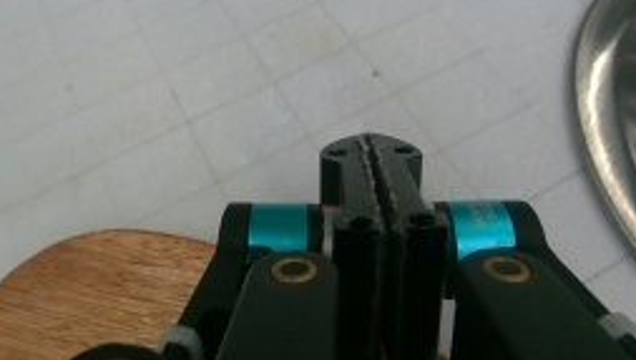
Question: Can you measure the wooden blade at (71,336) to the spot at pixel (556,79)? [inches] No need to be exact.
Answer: Just about 5 inches.

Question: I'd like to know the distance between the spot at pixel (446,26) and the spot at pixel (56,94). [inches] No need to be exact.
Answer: Just about 4 inches.

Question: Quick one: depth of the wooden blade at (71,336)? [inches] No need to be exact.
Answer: It's 4 inches away.

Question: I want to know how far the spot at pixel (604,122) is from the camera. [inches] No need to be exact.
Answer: Around 5 inches.

